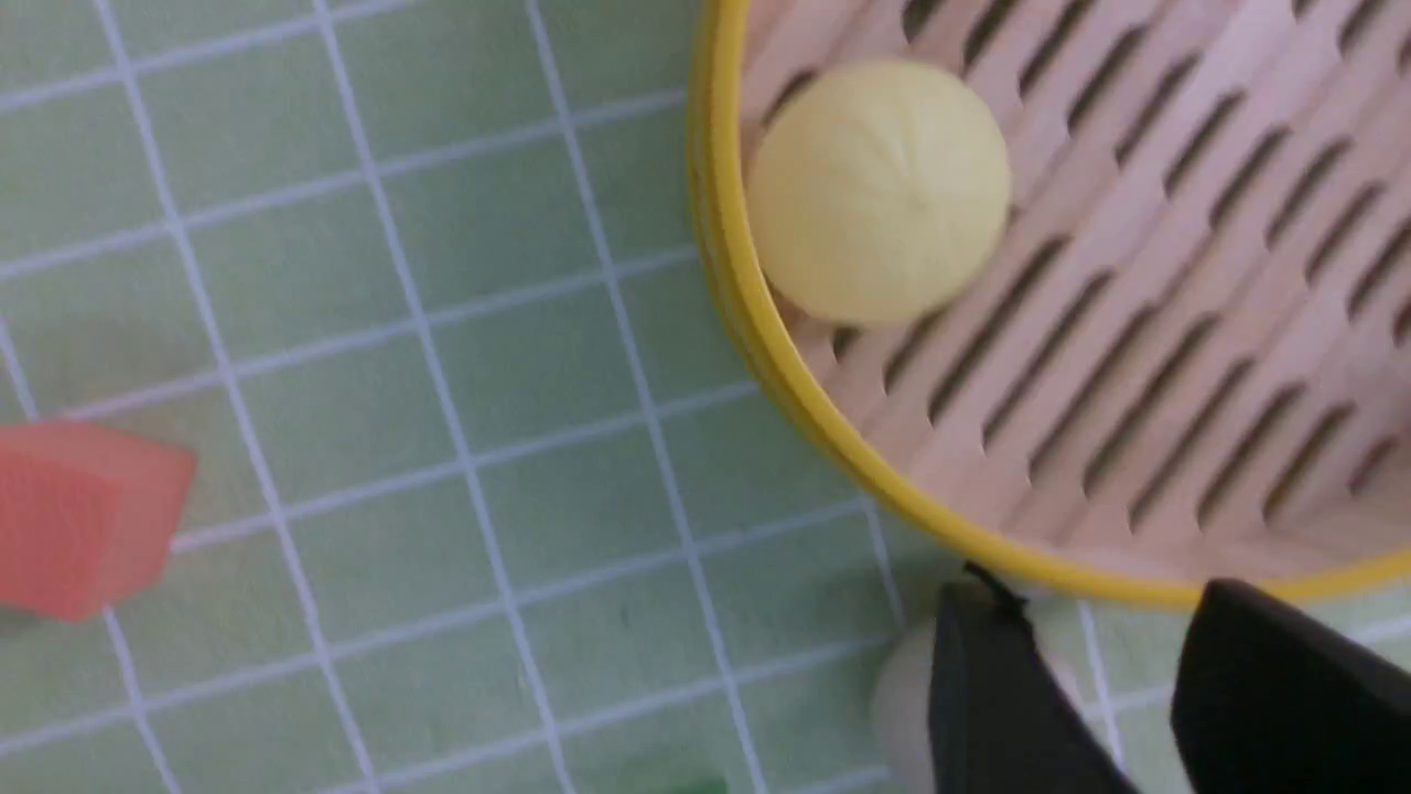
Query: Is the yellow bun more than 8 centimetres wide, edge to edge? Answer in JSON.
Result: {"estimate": false}
